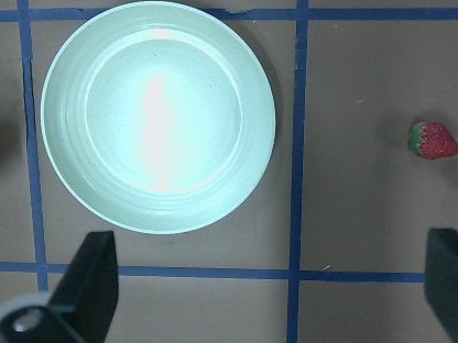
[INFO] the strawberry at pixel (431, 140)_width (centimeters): 3.5
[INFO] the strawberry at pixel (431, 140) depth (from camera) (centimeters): 41.4
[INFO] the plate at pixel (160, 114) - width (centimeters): 19.4
